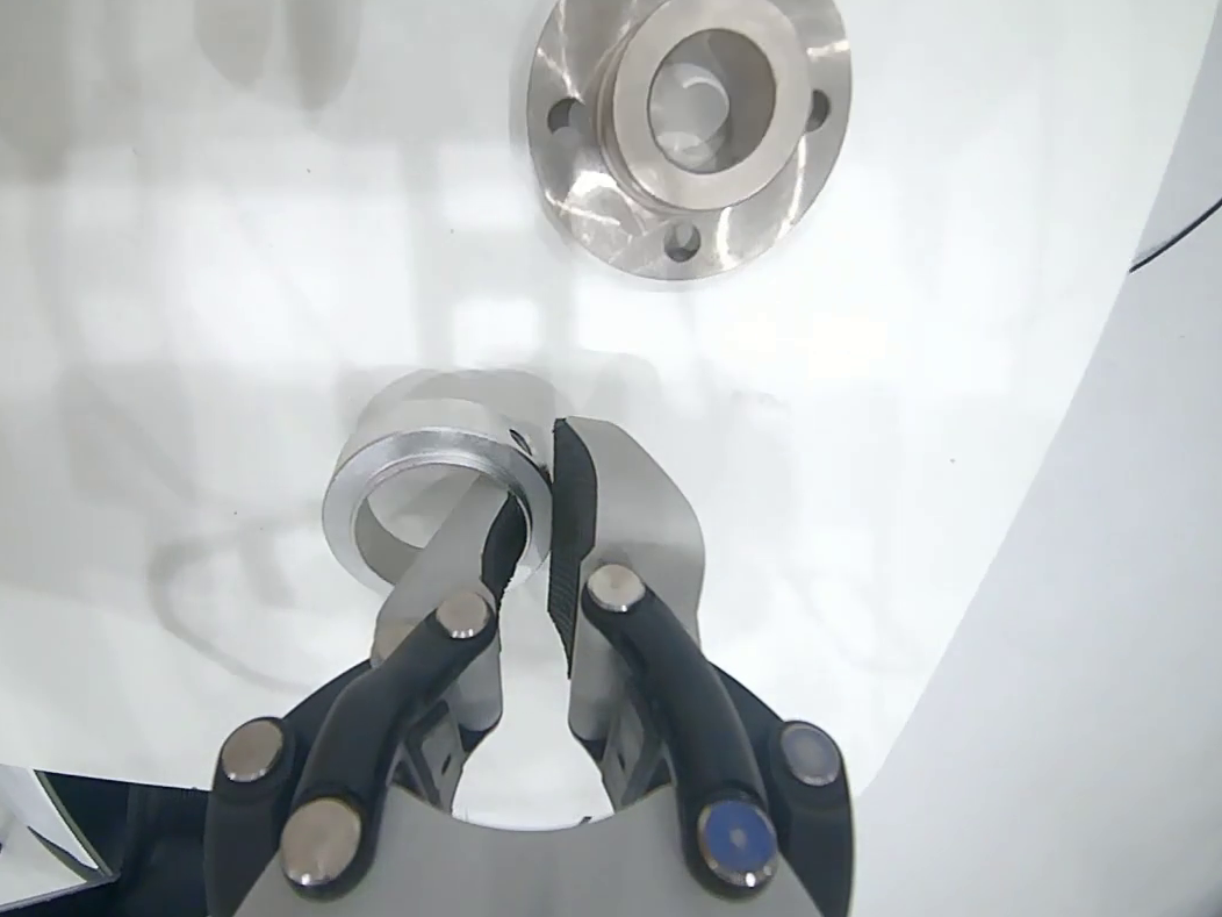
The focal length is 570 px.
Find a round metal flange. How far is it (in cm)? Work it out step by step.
Location: (688, 102)
Opposite edges: (535, 50), (840, 146)
Size in the image = sqrt((840 - 535)^2 + (146 - 50)^2) = 320 px
Actual size ≈ 6.1 cm
Depth = focal length * actual size / size in the image = 570 * 6.1 / 320 = 10.9 cm
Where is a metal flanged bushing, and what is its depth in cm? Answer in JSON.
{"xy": [409, 435], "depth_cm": 11.4}
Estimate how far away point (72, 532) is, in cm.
15.3
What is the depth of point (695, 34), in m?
0.09
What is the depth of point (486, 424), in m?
0.12
